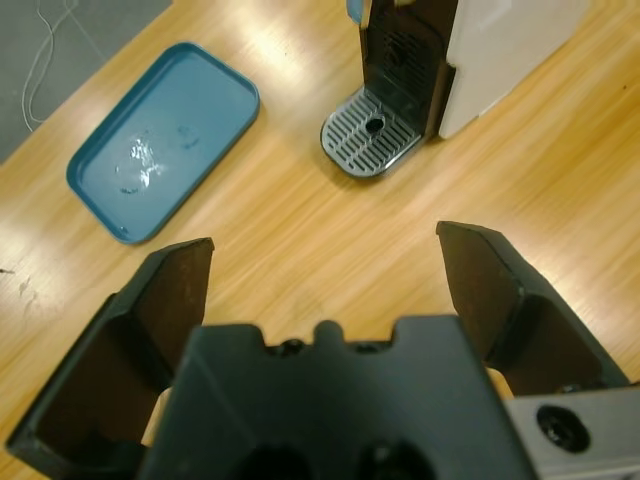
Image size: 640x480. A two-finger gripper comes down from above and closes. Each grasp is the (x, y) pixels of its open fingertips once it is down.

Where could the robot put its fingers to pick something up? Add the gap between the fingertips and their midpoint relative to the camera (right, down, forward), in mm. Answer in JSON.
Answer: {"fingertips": [[110, 107], [128, 122]], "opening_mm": 43, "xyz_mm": [-269, -188, 382]}

